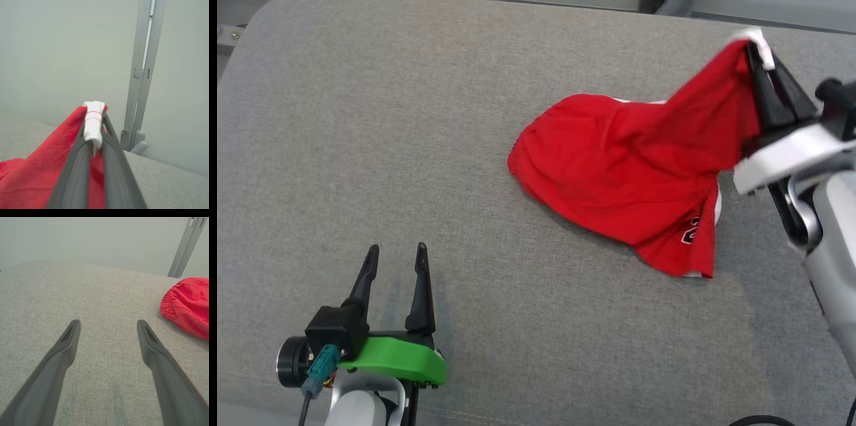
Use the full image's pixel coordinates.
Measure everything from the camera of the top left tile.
camera-to-spot at (144, 65) distance: 47.4 cm
depth excess of the spot at (3, 105) over the spot at (87, 66): 29.7 cm
the spot at (115, 24) observed depth: 45.4 cm
depth reading for the spot at (140, 97): 51.4 cm
range to the spot at (37, 103): 71.3 cm
camera depth of the spot at (132, 69): 48.8 cm
